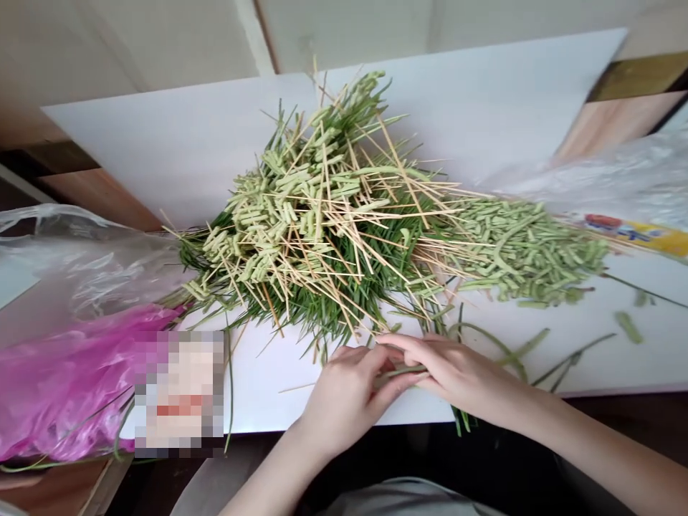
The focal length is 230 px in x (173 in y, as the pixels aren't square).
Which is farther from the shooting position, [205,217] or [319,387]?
[205,217]

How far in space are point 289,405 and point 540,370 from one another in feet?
1.025

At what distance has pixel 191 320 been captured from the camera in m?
0.404

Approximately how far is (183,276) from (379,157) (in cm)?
52.0

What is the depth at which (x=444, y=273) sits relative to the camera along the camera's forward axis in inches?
16.55

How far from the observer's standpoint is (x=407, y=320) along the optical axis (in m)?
0.350

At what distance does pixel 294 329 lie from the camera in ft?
1.183

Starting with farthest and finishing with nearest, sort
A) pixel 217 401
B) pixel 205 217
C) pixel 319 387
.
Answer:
pixel 205 217, pixel 217 401, pixel 319 387

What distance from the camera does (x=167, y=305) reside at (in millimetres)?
422

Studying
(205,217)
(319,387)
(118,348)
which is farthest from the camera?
(205,217)

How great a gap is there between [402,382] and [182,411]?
0.976 feet

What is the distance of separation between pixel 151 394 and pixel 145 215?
1.836ft

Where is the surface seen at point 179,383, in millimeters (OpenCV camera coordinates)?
(-215, 219, 293)

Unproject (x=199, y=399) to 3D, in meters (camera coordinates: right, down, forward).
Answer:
(-0.186, 0.244, 0.288)

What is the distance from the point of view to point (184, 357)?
29.4cm

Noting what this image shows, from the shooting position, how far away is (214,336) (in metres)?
0.367

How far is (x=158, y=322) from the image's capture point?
38.6cm

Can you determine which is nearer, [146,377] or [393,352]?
[393,352]

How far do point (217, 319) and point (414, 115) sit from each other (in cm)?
80.2

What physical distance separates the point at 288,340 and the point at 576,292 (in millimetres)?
460

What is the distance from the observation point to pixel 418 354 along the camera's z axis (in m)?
0.209

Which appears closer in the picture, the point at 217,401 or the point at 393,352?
the point at 393,352

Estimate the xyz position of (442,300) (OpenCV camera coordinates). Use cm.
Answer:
(16.2, 9.4, 37.4)
